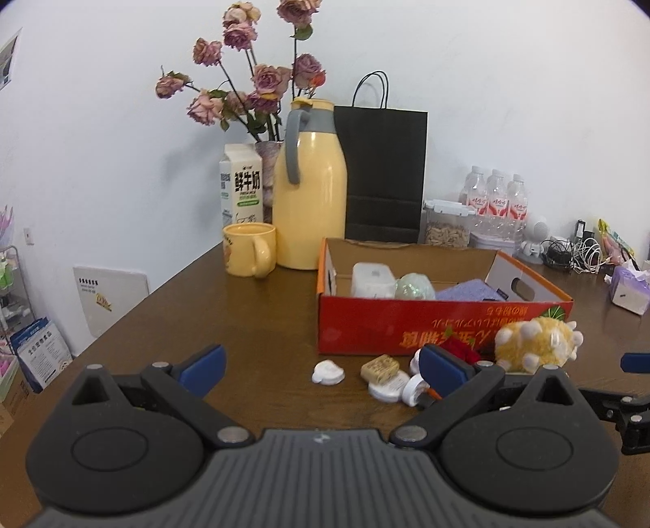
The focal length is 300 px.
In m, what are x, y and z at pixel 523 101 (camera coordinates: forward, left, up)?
(0.601, -0.552, 0.468)

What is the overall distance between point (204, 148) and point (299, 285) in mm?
529

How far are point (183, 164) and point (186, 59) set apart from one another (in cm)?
32.6

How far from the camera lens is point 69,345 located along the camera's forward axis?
43.19 inches

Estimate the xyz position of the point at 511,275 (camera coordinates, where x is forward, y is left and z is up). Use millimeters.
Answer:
(445, -320, -6)

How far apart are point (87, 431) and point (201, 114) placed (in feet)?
1.914

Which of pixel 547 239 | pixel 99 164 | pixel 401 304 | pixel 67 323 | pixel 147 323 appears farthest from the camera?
pixel 67 323

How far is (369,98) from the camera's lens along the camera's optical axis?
2.172ft

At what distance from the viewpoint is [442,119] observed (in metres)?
0.659

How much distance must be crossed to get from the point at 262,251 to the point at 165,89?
0.446 meters

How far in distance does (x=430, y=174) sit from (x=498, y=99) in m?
0.303

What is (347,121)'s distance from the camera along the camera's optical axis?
0.605 meters

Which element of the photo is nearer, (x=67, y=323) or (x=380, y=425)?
(x=380, y=425)

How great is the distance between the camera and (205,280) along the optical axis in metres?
0.496

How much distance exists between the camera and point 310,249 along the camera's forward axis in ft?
1.782

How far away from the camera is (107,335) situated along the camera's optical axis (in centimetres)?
31.6

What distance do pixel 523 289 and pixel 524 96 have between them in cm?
59.5

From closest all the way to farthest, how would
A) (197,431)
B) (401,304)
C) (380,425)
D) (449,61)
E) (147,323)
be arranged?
(197,431)
(380,425)
(401,304)
(147,323)
(449,61)

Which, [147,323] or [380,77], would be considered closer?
[147,323]

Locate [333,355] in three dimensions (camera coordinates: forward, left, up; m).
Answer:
(0.316, -0.011, -0.090)

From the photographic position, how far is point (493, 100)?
61.9 cm

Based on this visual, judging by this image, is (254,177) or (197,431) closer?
(197,431)

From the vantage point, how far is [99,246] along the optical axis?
2.903 feet
